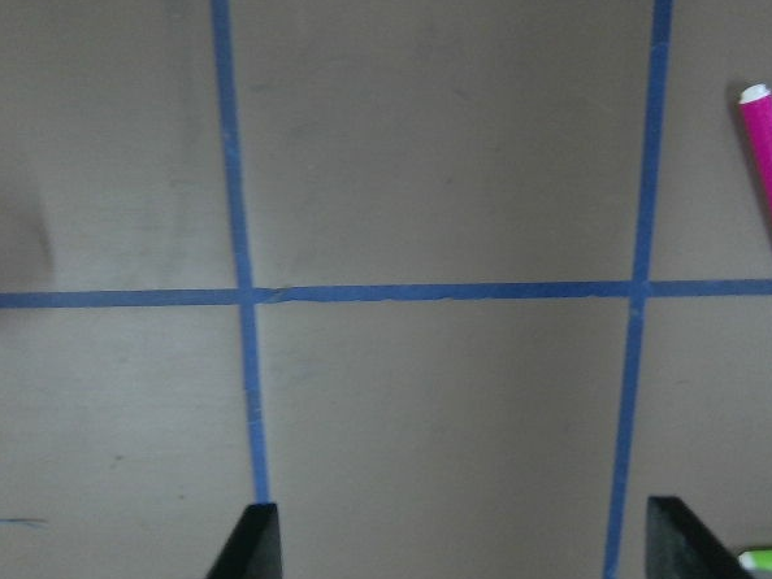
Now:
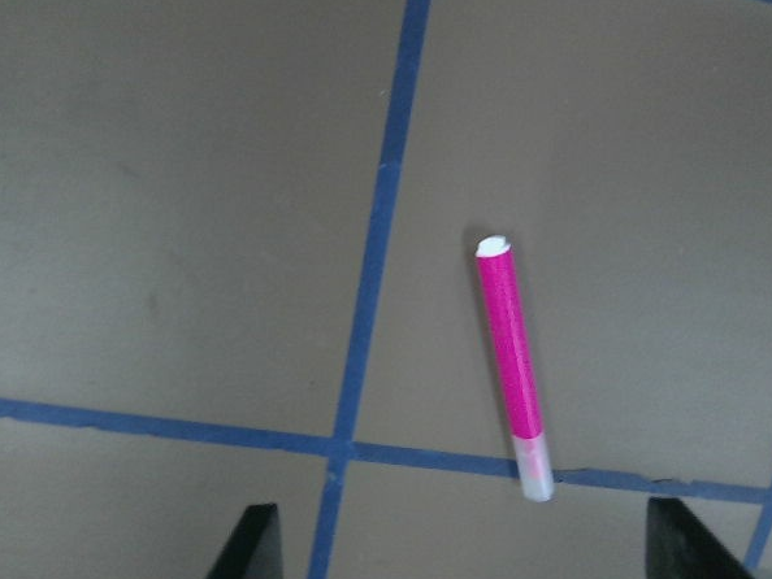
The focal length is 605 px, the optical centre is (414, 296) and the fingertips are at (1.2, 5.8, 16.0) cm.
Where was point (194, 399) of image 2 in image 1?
[522, 264]
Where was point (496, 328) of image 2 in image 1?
[764, 164]
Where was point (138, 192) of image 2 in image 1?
[467, 108]
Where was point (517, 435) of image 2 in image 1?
out of view
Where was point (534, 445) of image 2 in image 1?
out of view
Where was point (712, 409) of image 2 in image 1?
out of view
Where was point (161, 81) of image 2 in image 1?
[476, 19]
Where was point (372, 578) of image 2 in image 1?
[674, 396]
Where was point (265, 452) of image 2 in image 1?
[580, 300]
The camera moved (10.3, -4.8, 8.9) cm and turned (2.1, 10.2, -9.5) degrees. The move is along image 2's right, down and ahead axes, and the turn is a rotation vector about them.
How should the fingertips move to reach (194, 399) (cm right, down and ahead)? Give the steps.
Same point in image 1: (522, 264)
Lens distortion: small
Without the rotation = (522, 264) rotated by (-2.1, -10.2, 9.5) degrees = (415, 296)
Parallax in x = 415 - 194 = 221 px
Pixels from centre = 415 - 414 = 1 px
Depth = (focal length * move right - pixels from centre * move ahead) / parallax = (605 * 10.3 - 1 * 8.9) / 221 = (6231.5 - 8.9) / 221 = 6222.6 / 221 = 28.2 cm
Right of the camera = (x - centre x) * depth / focal length = (194 - 414) * 28.2 / 605 = -10.3 cm
Down from the camera = (y - centre y) * depth / focal length = (399 - 296) * 28.2 / 605 = 4.8 cm
From the fingertips = (right, down, depth) - fingertips = (-10.3, 4.8, 28.2) - (1.2, 5.8, 16.0) = (-11.5, -1.0, 12.2) cm
Between the fingers? no
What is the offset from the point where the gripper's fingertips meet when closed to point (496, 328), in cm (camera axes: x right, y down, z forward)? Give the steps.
Same point in image 1: (764, 164)
Lens distortion: small
Without the rotation = (764, 164) rotated by (-2.1, -10.2, 9.5) degrees = (645, 243)
Parallax in x = 645 - 496 = 149 px
Pixels from centre = 645 - 414 = 231 px
Depth = (focal length * move right - pixels from centre * move ahead) / parallax = (605 * 10.3 - 231 * 8.9) / 149 = (6231.5 - 2055.9) / 149 = 4175.6 / 149 = 28.0 cm
Right of the camera = (x - centre x) * depth / focal length = (496 - 414) * 28.0 / 605 = 3.8 cm
Down from the camera = (y - centre y) * depth / focal length = (328 - 296) * 28.0 / 605 = 1.5 cm
From the fingertips = (right, down, depth) - fingertips = (3.8, 1.5, 28.0) - (1.2, 5.8, 16.0) = (2.6, -4.3, 12.0) cm
Between the fingers? no
